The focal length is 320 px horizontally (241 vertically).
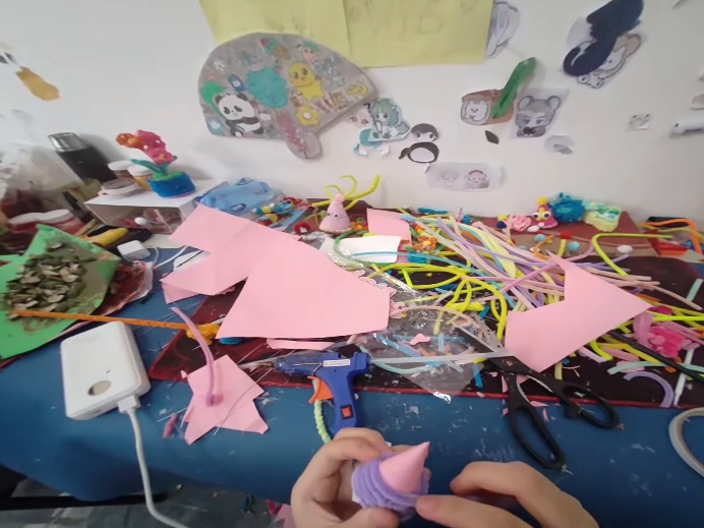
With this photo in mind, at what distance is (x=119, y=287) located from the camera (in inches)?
22.31

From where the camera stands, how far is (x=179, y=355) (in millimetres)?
418

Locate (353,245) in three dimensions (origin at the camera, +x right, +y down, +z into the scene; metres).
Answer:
(0.005, -0.039, 0.535)

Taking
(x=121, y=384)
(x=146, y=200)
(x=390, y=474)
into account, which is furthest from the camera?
(x=146, y=200)

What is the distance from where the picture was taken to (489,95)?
495 mm

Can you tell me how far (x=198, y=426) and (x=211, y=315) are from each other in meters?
0.194

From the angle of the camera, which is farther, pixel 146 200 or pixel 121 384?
pixel 146 200

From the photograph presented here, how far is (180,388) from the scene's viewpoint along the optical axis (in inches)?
14.79

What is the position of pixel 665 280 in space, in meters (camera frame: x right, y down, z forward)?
(0.446, 0.030, 0.403)

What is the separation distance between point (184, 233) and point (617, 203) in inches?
31.48

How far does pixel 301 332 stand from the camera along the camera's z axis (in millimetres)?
402

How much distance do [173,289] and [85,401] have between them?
21.9cm

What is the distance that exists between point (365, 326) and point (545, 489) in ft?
0.902

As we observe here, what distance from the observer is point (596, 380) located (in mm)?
291

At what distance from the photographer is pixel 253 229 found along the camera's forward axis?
606mm

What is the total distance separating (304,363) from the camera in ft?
1.128

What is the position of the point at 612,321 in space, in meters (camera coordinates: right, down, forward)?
(0.290, 0.083, 0.318)

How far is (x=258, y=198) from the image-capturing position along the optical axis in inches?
27.52

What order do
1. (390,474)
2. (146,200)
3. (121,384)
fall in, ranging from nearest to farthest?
(390,474), (121,384), (146,200)

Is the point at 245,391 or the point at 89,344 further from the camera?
the point at 89,344

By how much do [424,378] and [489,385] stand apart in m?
0.068

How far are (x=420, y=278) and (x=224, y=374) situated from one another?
0.976 ft

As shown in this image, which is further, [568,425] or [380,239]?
[380,239]
